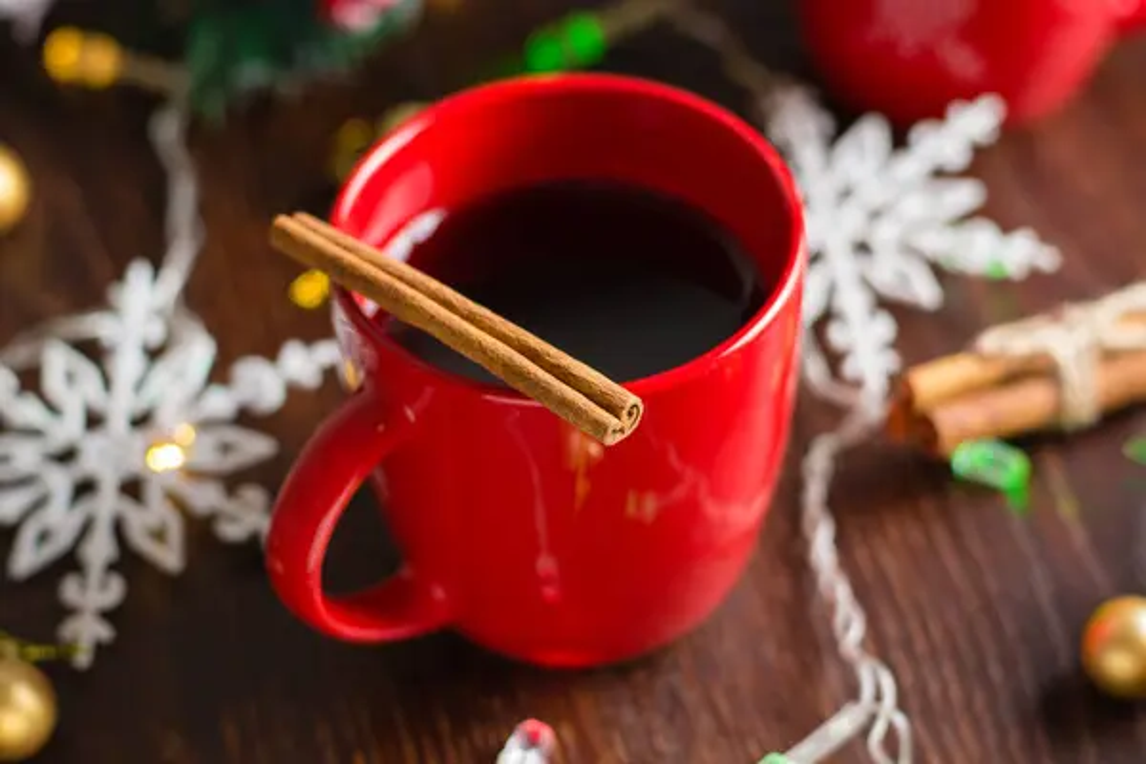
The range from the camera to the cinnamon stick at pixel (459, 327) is 35.7 cm.
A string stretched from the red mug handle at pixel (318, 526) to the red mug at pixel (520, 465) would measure 3.8 cm.
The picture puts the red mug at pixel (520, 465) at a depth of 35.7 cm.
